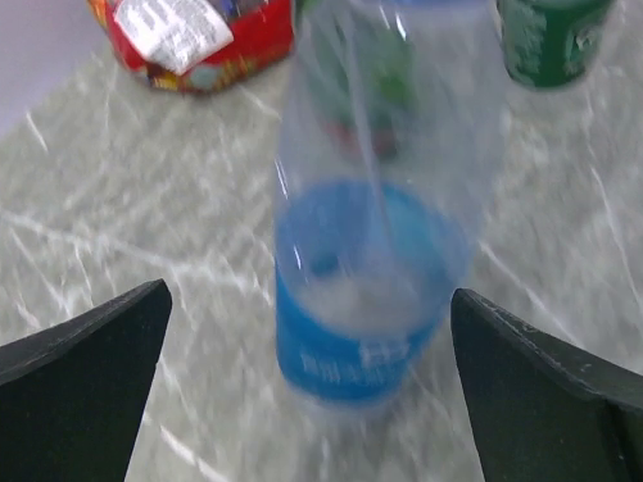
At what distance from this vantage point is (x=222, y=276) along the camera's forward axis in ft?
1.020

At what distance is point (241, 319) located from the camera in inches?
11.49

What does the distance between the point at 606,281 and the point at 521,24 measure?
0.463ft

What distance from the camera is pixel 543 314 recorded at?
25.4 centimetres

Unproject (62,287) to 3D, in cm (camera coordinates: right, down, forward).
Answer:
(-17.3, 3.1, 33.5)

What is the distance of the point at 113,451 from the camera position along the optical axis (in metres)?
0.114

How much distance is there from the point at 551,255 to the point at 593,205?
0.135 ft

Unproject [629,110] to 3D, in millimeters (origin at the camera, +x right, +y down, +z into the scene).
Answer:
(191, -81, 306)

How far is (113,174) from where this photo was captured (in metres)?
0.380

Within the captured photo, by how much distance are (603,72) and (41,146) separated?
1.413 ft

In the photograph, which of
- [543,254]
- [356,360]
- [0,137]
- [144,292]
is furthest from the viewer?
[0,137]

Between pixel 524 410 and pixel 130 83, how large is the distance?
16.90 inches

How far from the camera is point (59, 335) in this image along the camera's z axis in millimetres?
98

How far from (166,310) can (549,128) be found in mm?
268

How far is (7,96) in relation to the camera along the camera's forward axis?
0.444 metres

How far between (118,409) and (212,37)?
0.997ft

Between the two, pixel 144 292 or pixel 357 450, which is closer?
pixel 144 292

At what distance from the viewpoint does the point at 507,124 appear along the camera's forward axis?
322 millimetres

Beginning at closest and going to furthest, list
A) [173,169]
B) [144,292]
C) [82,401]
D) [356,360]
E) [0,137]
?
[82,401], [144,292], [356,360], [173,169], [0,137]

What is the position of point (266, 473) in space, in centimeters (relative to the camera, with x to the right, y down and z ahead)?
(-2.7, 11.4, 24.5)

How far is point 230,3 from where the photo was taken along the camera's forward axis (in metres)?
0.366

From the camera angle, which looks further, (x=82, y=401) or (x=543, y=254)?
(x=543, y=254)

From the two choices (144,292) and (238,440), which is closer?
(144,292)
